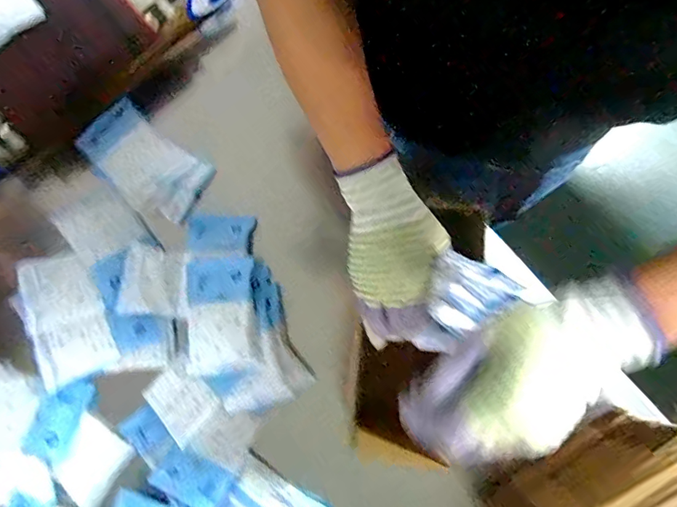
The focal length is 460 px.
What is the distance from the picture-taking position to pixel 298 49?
1.149 ft

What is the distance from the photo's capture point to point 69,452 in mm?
573

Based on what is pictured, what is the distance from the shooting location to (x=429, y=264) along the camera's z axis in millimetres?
385

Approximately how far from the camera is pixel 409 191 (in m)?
0.387

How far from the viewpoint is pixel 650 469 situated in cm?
48.4

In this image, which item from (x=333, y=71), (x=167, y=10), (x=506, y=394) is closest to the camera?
(x=506, y=394)

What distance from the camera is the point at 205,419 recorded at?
566 millimetres

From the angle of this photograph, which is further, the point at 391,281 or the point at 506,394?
the point at 391,281

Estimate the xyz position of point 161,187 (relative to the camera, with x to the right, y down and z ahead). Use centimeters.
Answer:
(-21.8, -8.3, 55.7)

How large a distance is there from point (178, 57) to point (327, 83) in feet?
1.309

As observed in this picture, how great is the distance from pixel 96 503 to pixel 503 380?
548 mm

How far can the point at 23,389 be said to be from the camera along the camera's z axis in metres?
0.586

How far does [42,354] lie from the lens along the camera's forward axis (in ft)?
1.795

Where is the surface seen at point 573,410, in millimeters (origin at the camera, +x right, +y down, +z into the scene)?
(146, 96, 295)

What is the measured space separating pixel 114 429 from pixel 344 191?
0.440 m

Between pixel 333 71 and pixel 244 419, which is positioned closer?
pixel 333 71

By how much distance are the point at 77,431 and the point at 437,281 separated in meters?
0.485

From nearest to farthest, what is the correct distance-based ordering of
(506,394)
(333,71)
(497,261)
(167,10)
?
(506,394) → (333,71) → (497,261) → (167,10)

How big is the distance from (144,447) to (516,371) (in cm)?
48.1

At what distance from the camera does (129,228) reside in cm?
57.8

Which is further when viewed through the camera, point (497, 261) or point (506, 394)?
point (497, 261)

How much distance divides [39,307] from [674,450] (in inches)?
28.04

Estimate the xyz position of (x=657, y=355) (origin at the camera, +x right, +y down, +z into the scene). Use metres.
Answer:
(0.198, 0.062, 0.292)
